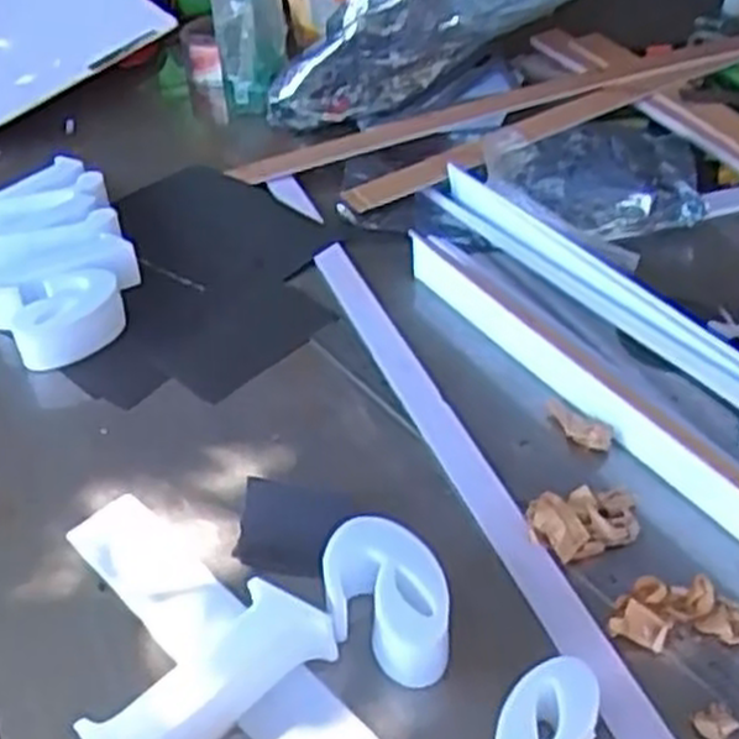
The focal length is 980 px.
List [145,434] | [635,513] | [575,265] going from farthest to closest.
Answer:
[575,265]
[145,434]
[635,513]

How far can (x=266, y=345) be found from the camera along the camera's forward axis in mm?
797

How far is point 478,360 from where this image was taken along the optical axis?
0.793 meters

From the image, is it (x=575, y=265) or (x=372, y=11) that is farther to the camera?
(x=372, y=11)

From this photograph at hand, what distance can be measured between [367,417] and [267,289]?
18.3cm

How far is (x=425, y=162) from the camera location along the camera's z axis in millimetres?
947

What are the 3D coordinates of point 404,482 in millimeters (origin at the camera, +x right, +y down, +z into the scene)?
(24, 78, 688)

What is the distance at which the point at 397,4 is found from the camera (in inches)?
37.72

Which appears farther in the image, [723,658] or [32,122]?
[32,122]

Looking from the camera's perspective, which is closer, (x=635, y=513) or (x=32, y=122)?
(x=635, y=513)

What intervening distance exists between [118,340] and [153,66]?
0.577 metres

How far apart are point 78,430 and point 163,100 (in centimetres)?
58.3

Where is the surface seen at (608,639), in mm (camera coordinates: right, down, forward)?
(138, 155, 580)

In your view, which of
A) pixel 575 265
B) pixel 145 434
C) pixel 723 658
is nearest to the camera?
pixel 723 658

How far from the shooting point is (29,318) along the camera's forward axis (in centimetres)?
78.4

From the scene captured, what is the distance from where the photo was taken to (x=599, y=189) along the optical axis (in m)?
0.895

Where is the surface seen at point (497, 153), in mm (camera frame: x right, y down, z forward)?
(123, -208, 939)

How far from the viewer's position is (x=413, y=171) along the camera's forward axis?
3.068 ft

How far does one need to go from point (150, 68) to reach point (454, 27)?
0.470 metres

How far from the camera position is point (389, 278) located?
854 mm

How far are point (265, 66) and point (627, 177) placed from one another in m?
0.452

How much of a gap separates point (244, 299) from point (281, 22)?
16.45 inches

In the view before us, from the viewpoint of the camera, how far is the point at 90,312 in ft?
2.599
